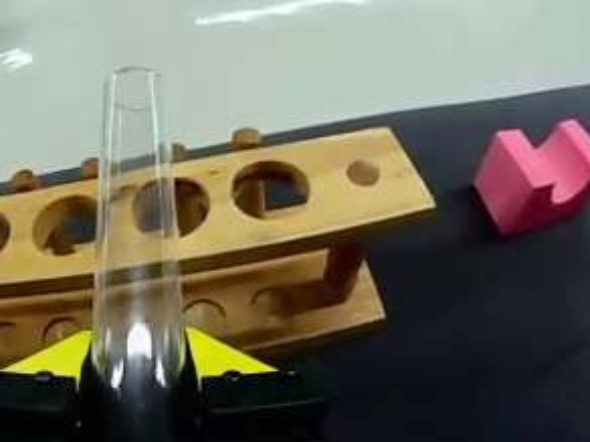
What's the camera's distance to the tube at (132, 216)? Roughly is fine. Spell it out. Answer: Ninety-six millimetres.
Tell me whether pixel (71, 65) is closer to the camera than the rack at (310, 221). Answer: No.
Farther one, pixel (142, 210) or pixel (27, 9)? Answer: Pixel (27, 9).
